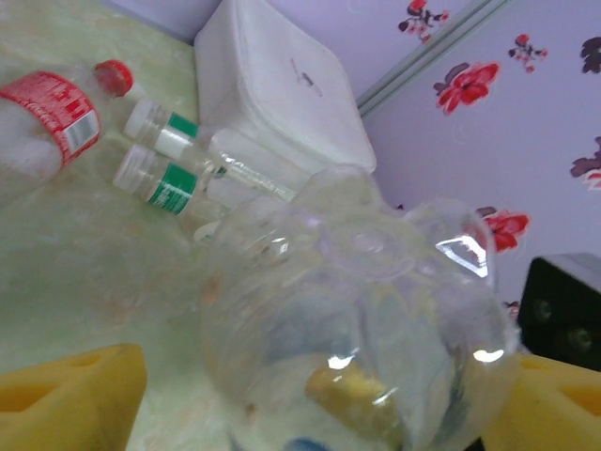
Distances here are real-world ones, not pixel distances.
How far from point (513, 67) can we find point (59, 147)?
69.4cm

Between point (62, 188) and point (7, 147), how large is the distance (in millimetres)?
58

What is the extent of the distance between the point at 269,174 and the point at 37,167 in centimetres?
20.5

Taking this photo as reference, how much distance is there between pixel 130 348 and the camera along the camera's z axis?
88 mm

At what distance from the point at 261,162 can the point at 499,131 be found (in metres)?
0.47

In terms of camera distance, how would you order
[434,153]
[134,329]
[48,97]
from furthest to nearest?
[434,153] → [134,329] → [48,97]

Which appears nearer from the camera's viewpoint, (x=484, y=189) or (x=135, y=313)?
(x=135, y=313)

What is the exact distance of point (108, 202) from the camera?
31.1 centimetres

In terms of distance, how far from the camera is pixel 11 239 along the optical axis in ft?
0.82

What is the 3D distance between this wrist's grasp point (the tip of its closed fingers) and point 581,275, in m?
0.11

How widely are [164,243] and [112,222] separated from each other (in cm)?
4.7

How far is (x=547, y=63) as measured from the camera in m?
0.60

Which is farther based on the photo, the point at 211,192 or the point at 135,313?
the point at 211,192

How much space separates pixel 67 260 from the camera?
0.27m

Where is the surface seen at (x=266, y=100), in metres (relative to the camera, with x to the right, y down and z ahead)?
(-0.037, -0.134, 0.395)

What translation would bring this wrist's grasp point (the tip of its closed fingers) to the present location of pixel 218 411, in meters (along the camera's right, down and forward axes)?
(-0.067, 0.119, 0.199)

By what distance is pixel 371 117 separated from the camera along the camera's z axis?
2.674 ft

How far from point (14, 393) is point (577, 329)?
169 mm

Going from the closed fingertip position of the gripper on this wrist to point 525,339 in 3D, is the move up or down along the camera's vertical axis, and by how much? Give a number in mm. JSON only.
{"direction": "down", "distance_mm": 20}

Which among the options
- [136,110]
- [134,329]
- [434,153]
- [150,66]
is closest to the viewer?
[134,329]

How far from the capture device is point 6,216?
253mm

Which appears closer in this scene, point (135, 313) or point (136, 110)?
point (135, 313)

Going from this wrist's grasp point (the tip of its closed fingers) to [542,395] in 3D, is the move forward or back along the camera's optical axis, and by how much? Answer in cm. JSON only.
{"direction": "back", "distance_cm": 2.9}

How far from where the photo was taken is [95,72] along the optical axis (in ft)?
1.03

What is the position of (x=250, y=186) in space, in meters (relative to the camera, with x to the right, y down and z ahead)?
(-0.051, -0.039, 0.374)

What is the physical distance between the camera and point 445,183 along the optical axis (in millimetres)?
704

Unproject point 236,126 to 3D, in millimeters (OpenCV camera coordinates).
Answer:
(-68, -105, 392)
